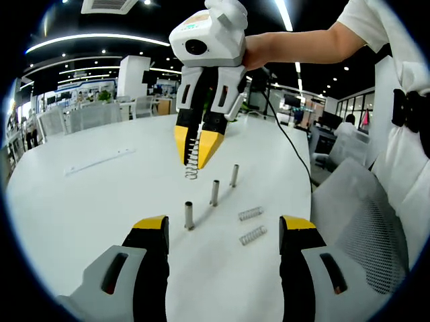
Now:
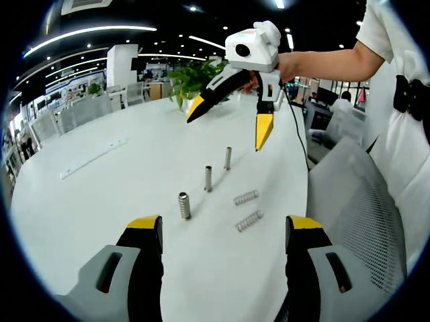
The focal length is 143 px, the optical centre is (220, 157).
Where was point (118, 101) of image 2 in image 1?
[127, 112]
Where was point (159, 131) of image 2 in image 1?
[167, 144]
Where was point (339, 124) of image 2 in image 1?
[343, 147]
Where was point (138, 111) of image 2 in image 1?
[146, 123]
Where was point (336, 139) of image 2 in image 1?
[339, 162]
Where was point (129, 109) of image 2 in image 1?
[137, 121]
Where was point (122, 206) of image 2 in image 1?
[125, 211]
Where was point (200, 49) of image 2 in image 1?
hidden
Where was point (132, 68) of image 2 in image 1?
[143, 81]
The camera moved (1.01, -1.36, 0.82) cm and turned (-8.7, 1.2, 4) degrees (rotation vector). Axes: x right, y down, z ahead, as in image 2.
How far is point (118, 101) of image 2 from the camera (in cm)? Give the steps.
In image 1: (127, 112)
Lens distortion: too large to triangulate
Depth by eye ≈ 211.7 cm
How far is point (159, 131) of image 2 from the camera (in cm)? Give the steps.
In image 1: (167, 144)
Lens distortion: too large to triangulate
Depth by eye ≈ 51.7 cm
